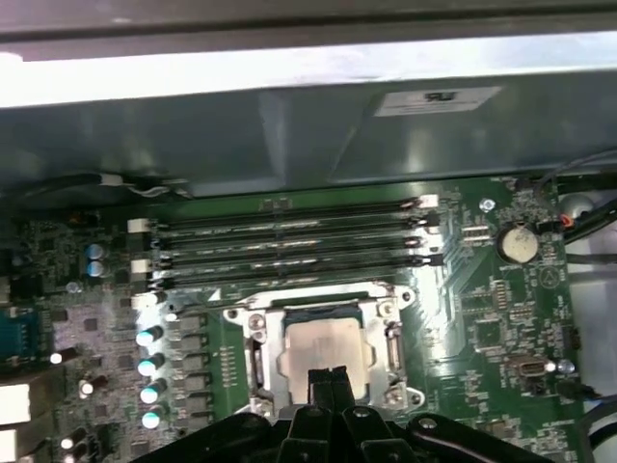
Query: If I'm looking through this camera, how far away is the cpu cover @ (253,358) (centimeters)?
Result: 20.0 centimeters.
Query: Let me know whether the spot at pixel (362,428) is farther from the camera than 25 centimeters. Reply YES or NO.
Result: NO.
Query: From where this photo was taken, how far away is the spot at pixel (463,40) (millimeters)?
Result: 63 millimeters.
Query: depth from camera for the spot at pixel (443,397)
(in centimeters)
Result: 20.8 centimeters.
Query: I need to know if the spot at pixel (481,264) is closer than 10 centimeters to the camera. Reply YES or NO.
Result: NO.
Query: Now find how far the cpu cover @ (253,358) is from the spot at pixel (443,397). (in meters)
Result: 0.106 meters.
